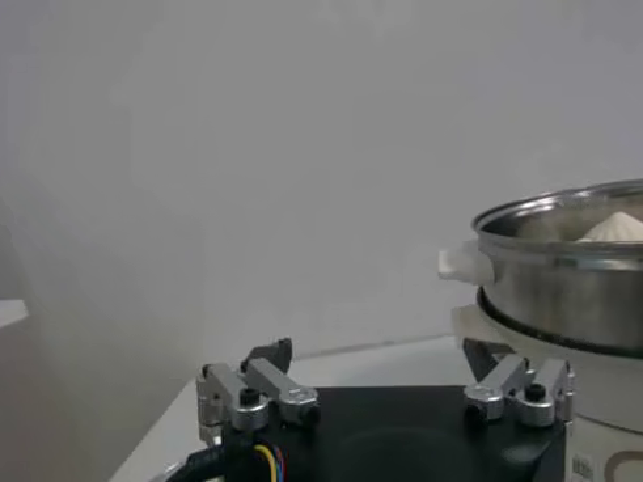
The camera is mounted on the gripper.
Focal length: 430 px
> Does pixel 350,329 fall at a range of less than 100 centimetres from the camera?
yes
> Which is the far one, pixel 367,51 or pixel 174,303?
pixel 174,303
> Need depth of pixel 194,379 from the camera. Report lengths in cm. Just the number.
72.5
